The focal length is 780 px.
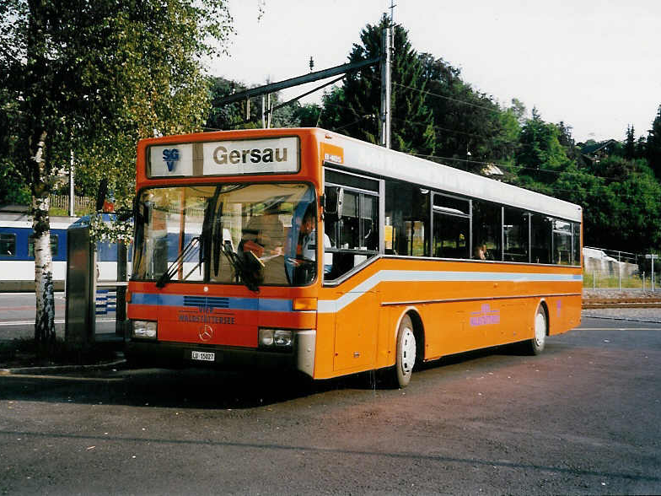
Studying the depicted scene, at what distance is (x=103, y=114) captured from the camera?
460 inches

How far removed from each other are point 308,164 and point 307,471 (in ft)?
11.4

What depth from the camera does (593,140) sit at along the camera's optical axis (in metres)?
12.7

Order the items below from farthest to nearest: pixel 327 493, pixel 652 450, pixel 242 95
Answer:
pixel 242 95 → pixel 652 450 → pixel 327 493

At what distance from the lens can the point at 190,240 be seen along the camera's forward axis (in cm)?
856

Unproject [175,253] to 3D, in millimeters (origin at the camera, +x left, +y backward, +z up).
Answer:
(1726, -8677, -61)

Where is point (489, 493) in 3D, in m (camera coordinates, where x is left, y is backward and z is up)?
(-1.11, -5.49, -1.72)

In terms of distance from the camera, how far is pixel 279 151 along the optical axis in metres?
8.33

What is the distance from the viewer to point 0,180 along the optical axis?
43.5ft

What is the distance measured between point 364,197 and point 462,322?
337 centimetres

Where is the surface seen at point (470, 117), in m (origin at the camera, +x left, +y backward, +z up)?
(-6.57, -37.03, 6.14)

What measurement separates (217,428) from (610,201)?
2337 centimetres

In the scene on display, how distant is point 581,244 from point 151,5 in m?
10.7

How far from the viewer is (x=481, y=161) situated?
143 ft

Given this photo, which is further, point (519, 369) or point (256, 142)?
point (519, 369)

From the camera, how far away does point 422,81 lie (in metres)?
26.0

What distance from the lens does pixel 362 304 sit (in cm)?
892

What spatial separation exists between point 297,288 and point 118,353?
207 inches

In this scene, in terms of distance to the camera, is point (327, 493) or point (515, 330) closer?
point (327, 493)

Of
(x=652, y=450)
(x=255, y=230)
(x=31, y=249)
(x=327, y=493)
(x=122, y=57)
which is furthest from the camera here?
(x=31, y=249)

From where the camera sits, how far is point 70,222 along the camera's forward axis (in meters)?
30.7

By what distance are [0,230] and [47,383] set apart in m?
21.9

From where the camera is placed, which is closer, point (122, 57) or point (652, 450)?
point (652, 450)
